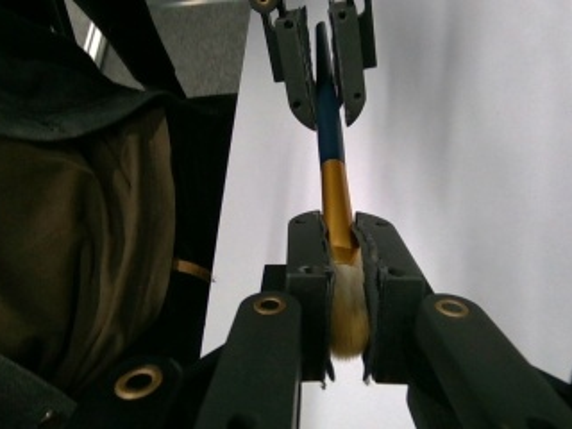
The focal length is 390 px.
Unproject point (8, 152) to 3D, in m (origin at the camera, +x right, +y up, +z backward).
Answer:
(-0.215, 0.048, -0.305)

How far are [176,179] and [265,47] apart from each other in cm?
17.5

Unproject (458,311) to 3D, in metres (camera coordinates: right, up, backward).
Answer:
(0.029, -0.017, -0.065)

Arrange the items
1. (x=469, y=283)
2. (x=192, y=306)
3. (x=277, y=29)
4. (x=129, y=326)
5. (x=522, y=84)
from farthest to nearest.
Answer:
(x=192, y=306) > (x=129, y=326) > (x=522, y=84) > (x=469, y=283) > (x=277, y=29)

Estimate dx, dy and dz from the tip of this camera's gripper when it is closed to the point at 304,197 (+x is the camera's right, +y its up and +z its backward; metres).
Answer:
(-0.001, 0.017, -0.125)

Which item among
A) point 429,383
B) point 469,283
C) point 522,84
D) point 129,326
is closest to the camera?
point 429,383

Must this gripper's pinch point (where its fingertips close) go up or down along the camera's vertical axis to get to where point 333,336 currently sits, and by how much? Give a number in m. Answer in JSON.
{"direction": "down", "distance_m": 0.018}

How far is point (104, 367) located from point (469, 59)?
1.175 feet

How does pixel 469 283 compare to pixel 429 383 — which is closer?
pixel 429 383

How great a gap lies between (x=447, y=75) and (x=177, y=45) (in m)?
1.065

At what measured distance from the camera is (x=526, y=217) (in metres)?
0.201

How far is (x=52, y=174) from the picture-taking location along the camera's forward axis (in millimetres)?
325

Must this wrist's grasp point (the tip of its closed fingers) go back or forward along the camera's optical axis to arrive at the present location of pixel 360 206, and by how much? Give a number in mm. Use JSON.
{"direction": "forward", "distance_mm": 114}

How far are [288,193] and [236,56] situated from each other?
93.0cm

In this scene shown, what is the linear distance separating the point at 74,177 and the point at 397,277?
337 millimetres

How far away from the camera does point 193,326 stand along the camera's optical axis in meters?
0.364

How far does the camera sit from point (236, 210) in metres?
0.246

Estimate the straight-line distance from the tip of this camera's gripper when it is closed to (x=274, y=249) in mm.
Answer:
123

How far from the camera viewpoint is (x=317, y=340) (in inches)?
2.92

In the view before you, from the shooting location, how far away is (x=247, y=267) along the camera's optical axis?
0.233 metres

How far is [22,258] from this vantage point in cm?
29.5

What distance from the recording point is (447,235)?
209mm

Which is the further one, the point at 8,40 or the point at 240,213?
the point at 8,40

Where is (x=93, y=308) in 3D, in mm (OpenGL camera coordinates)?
(-161, -79, -329)

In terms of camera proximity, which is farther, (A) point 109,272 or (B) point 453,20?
(A) point 109,272

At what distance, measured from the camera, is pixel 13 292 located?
286 mm

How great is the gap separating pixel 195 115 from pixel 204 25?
2.681 ft
